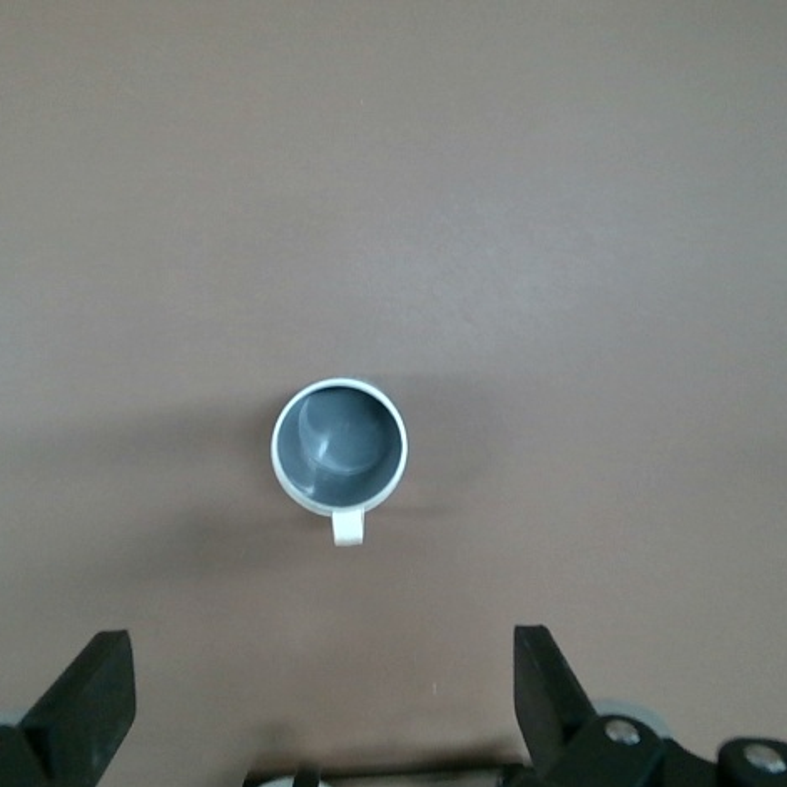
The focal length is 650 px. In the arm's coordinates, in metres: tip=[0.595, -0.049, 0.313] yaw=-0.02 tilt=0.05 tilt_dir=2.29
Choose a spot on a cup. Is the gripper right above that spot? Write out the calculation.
Cup: pixel (338, 446)
Where the gripper would land: (363, 453)
Offset right in the image ≈ -0.019 m
Offset up in the image ≈ 0.004 m
Image right, in the arm's axes = (cos(yaw), sin(yaw)) = (cos(-0.02), sin(-0.02)) = (1.000, -0.020)
Image up, in the arm's axes = (-sin(yaw), cos(yaw)) = (0.020, 1.000)
Move = offset right × image right + offset up × image up = -0.019 × (1.000, -0.020) + 0.004 × (0.020, 1.000) = (-0.019, 0.004) m
Target = tip + move = (0.595, -0.049) + (-0.019, 0.004) = (0.576, -0.045) m
Distance to move = √((-0.019)² + 0.004²) = 0.019 m
Lined up (within 0.02 m)? 0.019 < 0.02, so yes
